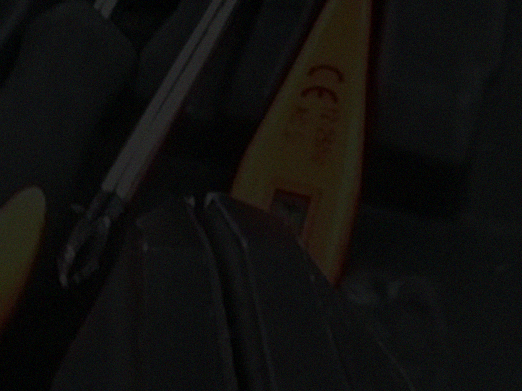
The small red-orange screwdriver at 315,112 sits 0.121m from the camera.
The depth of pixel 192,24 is 0.134m.
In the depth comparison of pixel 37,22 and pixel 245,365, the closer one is pixel 245,365.
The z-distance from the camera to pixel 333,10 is 0.133m.
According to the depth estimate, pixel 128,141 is 0.116m from the camera.
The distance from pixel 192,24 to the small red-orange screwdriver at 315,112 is 0.029m.
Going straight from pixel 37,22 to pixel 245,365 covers 0.081m.
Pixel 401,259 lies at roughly 0.124m from the camera.
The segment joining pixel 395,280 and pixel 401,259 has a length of 0.016m.
